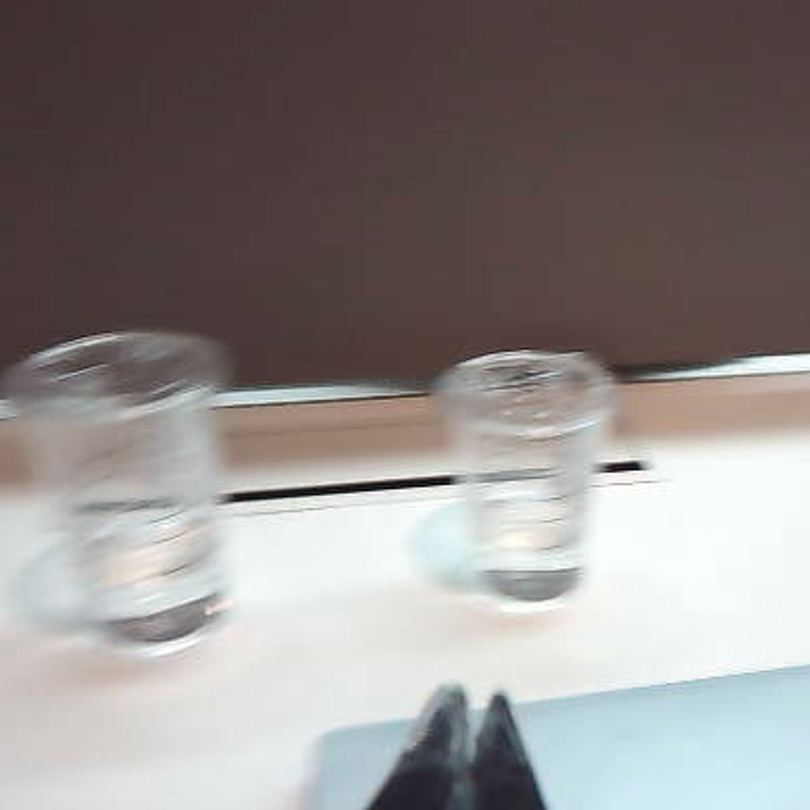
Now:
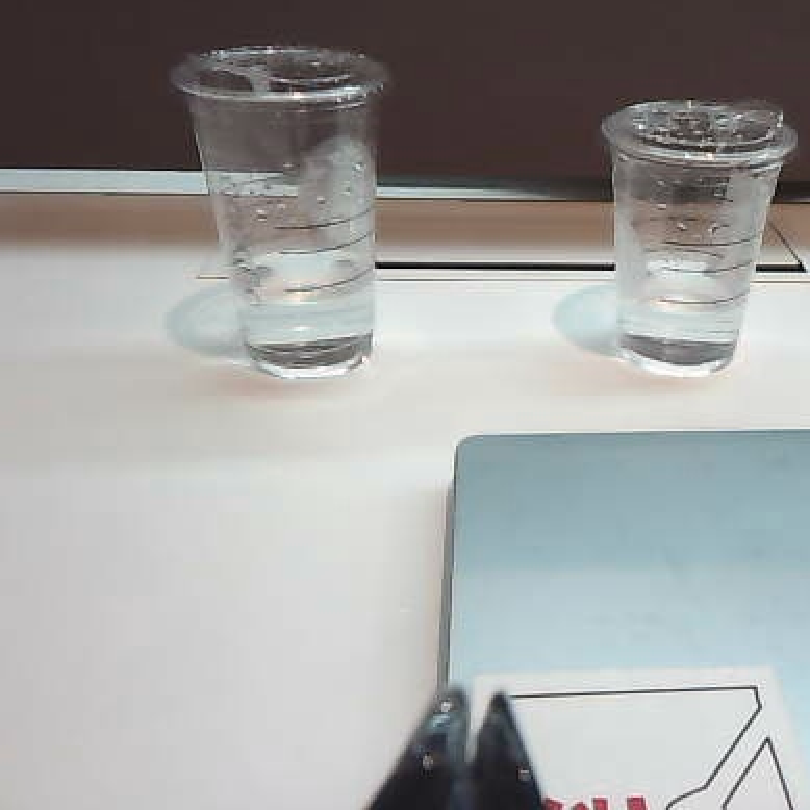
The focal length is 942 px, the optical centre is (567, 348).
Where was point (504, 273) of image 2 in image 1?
[361, 495]
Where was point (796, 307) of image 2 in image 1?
[640, 512]
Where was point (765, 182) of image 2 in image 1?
[590, 434]
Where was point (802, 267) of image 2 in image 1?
[645, 464]
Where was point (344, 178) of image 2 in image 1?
[184, 468]
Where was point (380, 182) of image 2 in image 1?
[233, 392]
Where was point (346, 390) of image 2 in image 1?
[201, 663]
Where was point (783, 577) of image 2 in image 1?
out of view
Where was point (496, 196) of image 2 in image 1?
[352, 395]
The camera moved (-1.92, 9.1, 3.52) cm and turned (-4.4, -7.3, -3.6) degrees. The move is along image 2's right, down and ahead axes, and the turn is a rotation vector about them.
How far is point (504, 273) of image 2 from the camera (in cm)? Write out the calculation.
Match in image 1: (361, 495)
Lens distortion: small
Corrected for the turn = (361, 495) rotated by (4.4, 7.3, 3.6) degrees = (479, 410)
Shift in y = 410 - 273 = 137 px
Pixels from centre = 410 - 348 = 62 px
Depth = (focal length × move down - pixels from centre × move ahead) / shift = (942 × 9.1 - 62 × 3.52) / 137 = (8572.2 - 218.24) / 137 = 8353.96 / 137 = 61.0 cm
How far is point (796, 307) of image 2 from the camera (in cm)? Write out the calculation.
Match in image 1: (640, 512)
Lens distortion: small
Corrected for the turn = (640, 512) rotated by (4.4, 7.3, 3.6) degrees = (753, 449)
Shift in y = 449 - 307 = 142 px
Pixels from centre = 449 - 348 = 101 px
Depth = (focal length × move down - pixels from centre × move ahead) / shift = (942 × 9.1 - 101 × 3.52) / 142 = (8572.2 - 355.52) / 142 = 8216.68 / 142 = 57.9 cm
